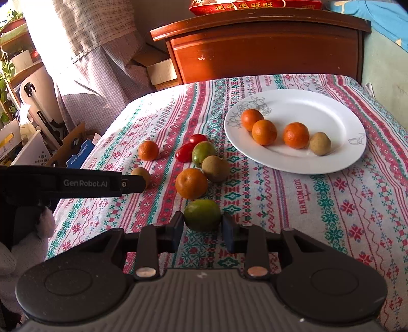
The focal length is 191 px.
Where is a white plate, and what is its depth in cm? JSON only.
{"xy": [293, 160], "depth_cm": 18.7}
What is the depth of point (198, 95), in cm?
37.2
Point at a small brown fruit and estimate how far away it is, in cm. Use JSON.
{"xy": [320, 143], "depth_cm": 17.4}
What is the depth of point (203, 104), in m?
0.34
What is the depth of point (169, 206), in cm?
19.8
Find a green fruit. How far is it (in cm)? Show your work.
Pixel: (202, 215)
Endpoints: (200, 198), (205, 231)
Span in pixels = √((205 - 200)² + (231 - 198)²) = 33 px
Actual span ≈ 2.5 cm
Distance from the camera = focal length · actual span / span in pixels = 191 · 2.5 / 33 = 14.5 cm
